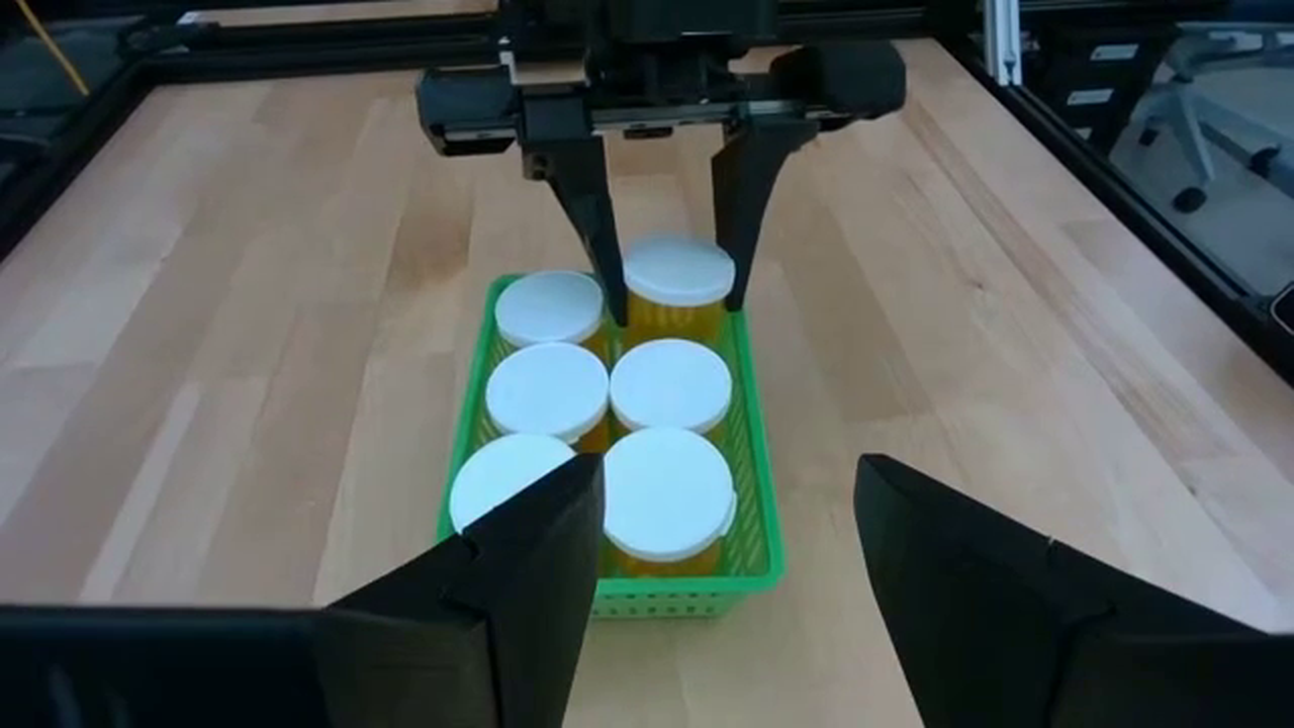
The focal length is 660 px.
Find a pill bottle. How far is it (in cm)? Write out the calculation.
Pixel: (546, 387)
Edges: (486, 398), (607, 398)
Apparent span = 607 - 486 = 121 px
Physical span ≈ 4.4 cm
Distance = focal length · physical span / apparent span = 660 · 4.4 / 121 = 24.0 cm
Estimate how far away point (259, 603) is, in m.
0.26
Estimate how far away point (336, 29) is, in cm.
60.7
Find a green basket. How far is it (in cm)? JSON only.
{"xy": [753, 563], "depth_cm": 21.3}
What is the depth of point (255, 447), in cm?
30.6
